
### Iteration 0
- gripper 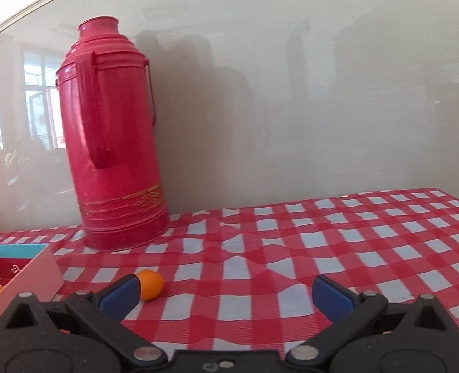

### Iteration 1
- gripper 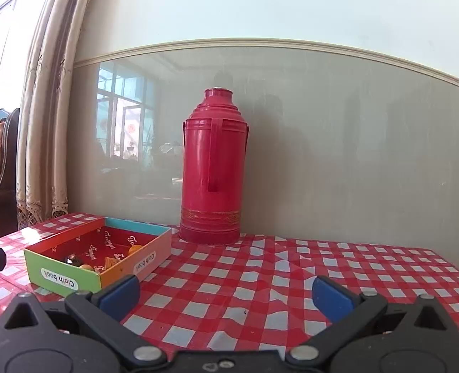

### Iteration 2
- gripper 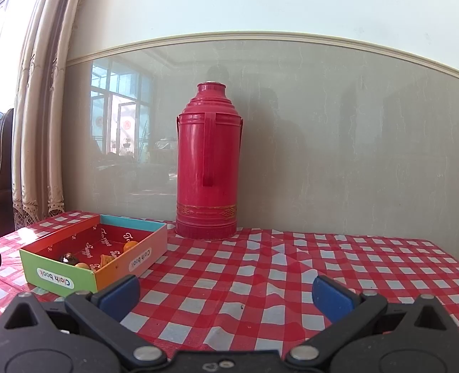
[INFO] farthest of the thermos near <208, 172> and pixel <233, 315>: the thermos near <208, 172>
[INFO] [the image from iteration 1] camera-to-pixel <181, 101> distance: 748 mm
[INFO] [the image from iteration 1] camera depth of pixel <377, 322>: 71 mm
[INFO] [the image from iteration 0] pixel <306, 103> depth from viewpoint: 468 mm
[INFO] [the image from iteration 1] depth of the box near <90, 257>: 450 mm
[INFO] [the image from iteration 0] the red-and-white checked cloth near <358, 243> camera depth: 313 mm
